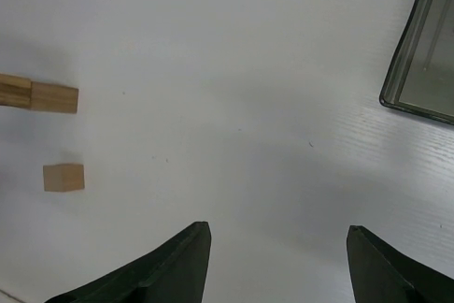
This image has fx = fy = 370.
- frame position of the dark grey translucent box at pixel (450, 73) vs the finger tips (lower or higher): higher
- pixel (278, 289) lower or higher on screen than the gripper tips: lower
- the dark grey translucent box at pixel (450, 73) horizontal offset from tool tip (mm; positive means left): -147
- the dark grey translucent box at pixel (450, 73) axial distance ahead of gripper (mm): 188
